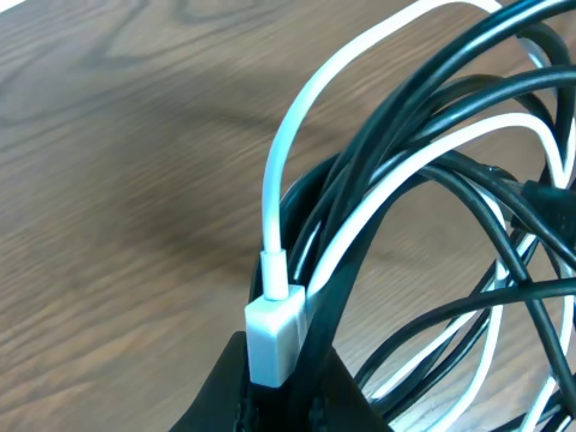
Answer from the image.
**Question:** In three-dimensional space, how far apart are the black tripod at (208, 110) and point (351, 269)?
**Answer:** This image doesn't seem to have a black tripod in it.

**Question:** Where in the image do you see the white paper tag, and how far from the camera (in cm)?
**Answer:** No white paper tag in view, so I can't say.

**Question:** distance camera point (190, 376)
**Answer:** around 28.2 centimeters

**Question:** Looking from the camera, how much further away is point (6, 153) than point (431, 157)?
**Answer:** around 24.0 centimeters

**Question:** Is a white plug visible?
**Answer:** yes

